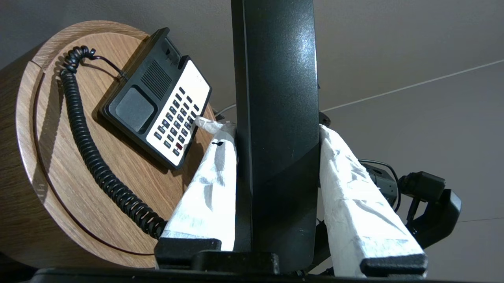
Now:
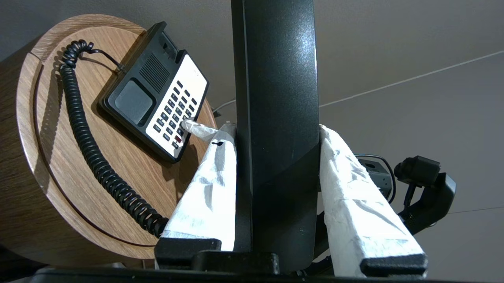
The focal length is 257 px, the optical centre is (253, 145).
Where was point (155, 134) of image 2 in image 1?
[156, 141]
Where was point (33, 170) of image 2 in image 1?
[31, 180]
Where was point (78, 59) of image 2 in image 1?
[80, 64]
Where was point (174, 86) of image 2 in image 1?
[176, 93]
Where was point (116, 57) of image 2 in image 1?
[118, 63]
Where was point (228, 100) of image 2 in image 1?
[230, 105]
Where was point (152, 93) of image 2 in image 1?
[154, 100]
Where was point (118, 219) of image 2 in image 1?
[117, 228]
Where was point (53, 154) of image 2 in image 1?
[52, 163]
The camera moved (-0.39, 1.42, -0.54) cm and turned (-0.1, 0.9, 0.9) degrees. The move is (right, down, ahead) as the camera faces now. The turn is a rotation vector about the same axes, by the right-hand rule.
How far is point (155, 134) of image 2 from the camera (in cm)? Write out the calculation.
Match in image 1: (156, 141)
Lens distortion: small
Corrected for the turn = (156, 141) rotated by (0.1, -0.9, -0.9) degrees = (151, 142)
Disparity in y = 142 - 134 = 8 px, too small to triangulate
Depth by eye ≈ 40.4 cm
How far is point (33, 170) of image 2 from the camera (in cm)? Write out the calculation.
Match in image 1: (31, 180)
Lens distortion: small
Corrected for the turn = (31, 180) rotated by (0.1, -0.9, -0.9) degrees = (24, 184)
Disparity in y = 184 - 170 = 14 px
Pixels from centre = 184 - 145 = 39 px
Depth = (focal length * move down - pixels from centre * move ahead) / disparity = (257 * 1.42 - 39 * (-0.54)) / 14 = (364.94 - (-21.06)) / 14 = 386 / 14 = 27.6 cm
